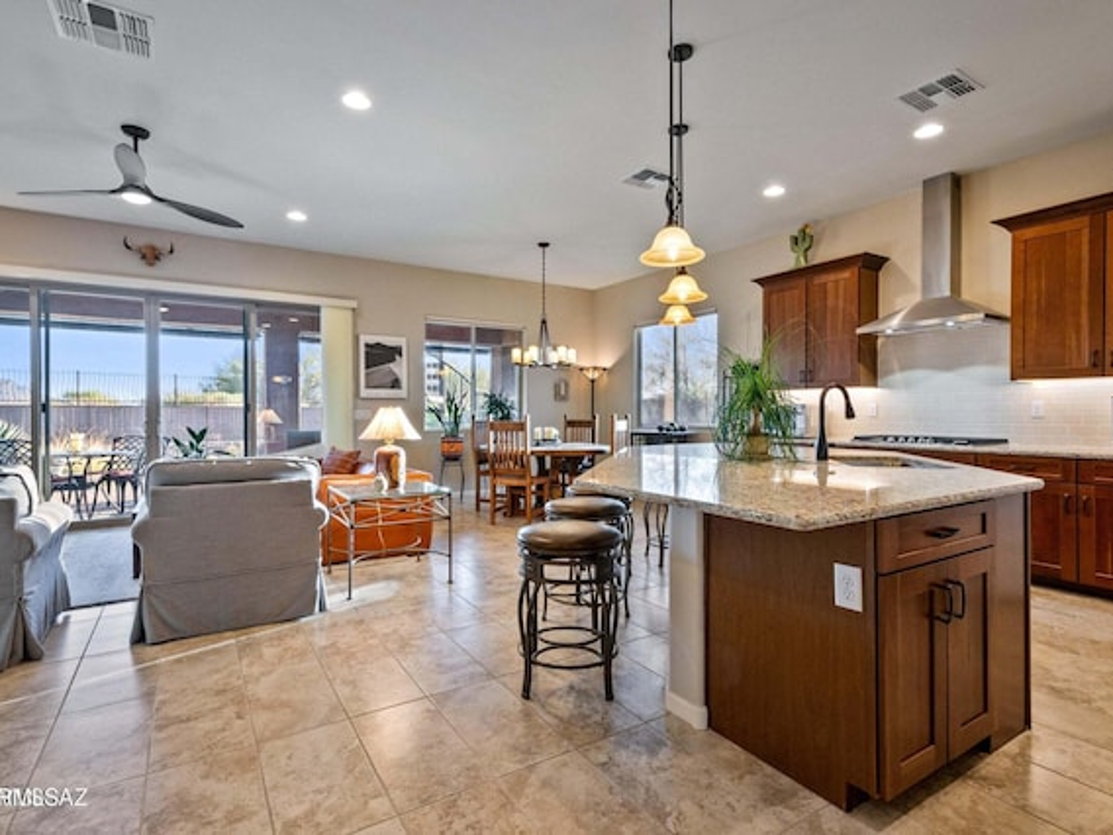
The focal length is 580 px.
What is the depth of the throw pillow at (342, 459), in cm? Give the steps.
Edge pixels: (320, 461), (360, 461)
Physical size ≈ 39.5 cm
Apparent size = 360 - 320 = 40 px
Distance = focal length · physical size / apparent size = 580 · 39.5 / 40 = 572.8 cm
